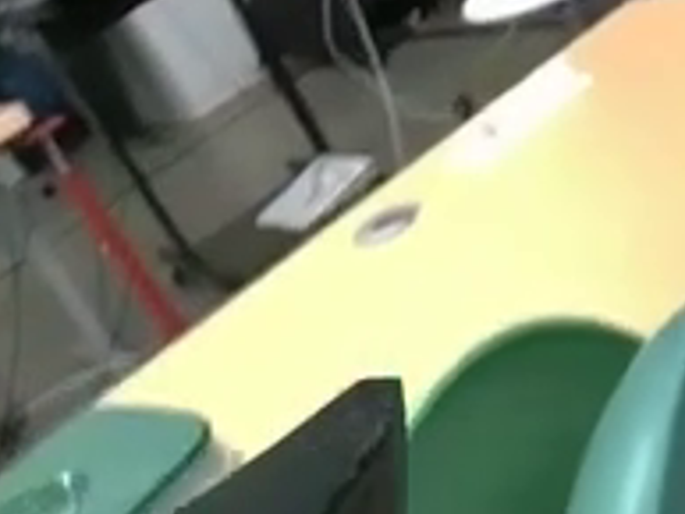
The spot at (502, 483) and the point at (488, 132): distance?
0.98 metres
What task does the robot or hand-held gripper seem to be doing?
Possibly handling green dishware on a table
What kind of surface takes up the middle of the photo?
It is a pale yellow tabletop with a round cable hole in it.
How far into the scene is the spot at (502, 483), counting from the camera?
0.30 metres
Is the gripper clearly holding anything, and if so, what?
It isn't clear that the gripper is holding anything, though green objects are close to it.
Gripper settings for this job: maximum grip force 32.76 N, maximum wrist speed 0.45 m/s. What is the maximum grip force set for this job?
The maximum grip force is 32.76 N.
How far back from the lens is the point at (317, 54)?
3.78 metres
